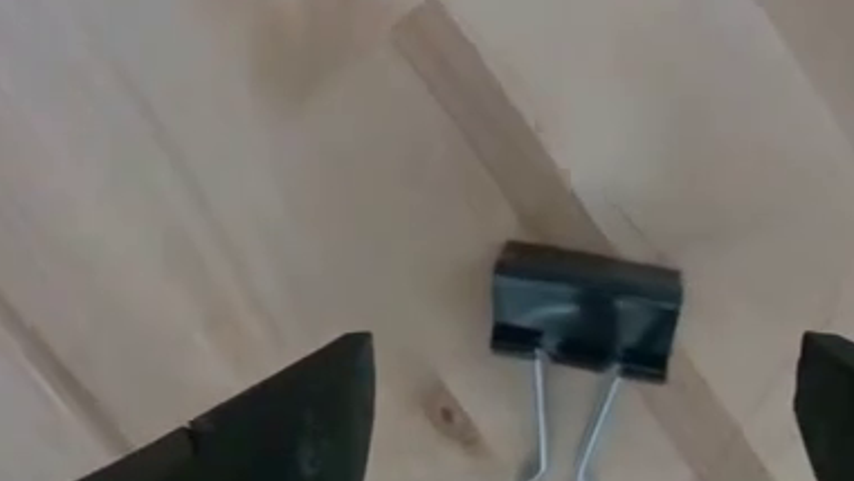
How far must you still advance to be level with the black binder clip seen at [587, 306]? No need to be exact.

19 millimetres

